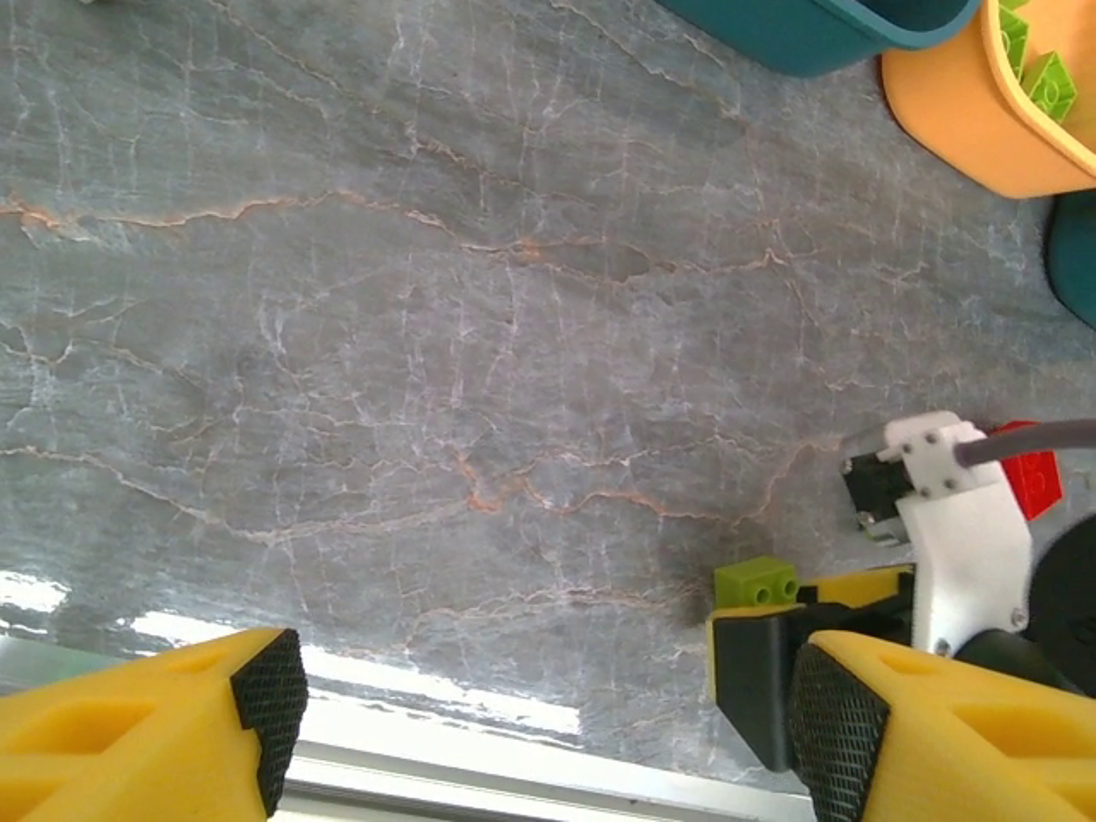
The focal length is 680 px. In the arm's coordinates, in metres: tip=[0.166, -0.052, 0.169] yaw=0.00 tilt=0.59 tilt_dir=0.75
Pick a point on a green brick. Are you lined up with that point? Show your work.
Green brick: pixel (762, 581)
Where the gripper would land: (350, 488)
Error right in the image ≈ 0.171 m
Error up in the image ≈ -0.054 m
Image right, in the arm's axes = (cos(yaw), sin(yaw)) = (cos(0.00), sin(0.00)) = (1.000, 0.000)
Image up, in the arm's axes = (-sin(yaw), cos(yaw)) = (0.000, 1.000)
Move = error right × image right + error up × image up = 0.171 × (1.000, 0.000) + (-0.054) × (0.000, 1.000) = (0.171, -0.054) m
Goal = tip + move = (0.166, -0.052) + (0.171, -0.054) = (0.337, -0.106) m
Length of the move = √(0.171² + (-0.054)²) = 0.179 m
Lined up (within 0.02 m)? 0.179 ≥ 0.02, so no
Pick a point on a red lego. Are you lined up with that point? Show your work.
Red lego: pixel (1033, 475)
Where the gripper would land: (350, 488)
Error right in the image ≈ 0.368 m
Error up in the image ≈ -0.023 m
Image right, in the arm's axes = (cos(yaw), sin(yaw)) = (cos(0.00), sin(0.00)) = (1.000, 0.000)
Image up, in the arm's axes = (-sin(yaw), cos(yaw)) = (0.000, 1.000)
Move = error right × image right + error up × image up = 0.368 × (1.000, 0.000) + (-0.023) × (0.000, 1.000) = (0.368, -0.023) m
Goal = tip + move = (0.166, -0.052) + (0.368, -0.023) = (0.534, -0.075) m
Length of the move = √(0.368² + (-0.023)²) = 0.369 m
Lined up (within 0.02 m)? 0.369 ≥ 0.02, so no
